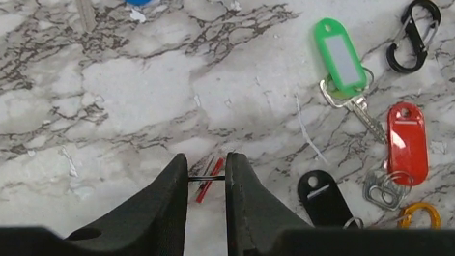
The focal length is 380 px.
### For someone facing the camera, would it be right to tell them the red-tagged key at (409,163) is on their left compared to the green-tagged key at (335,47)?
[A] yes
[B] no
[A]

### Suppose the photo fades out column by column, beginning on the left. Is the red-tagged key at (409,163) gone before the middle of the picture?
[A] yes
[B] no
[B]

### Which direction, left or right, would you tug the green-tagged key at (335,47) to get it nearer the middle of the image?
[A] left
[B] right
[A]

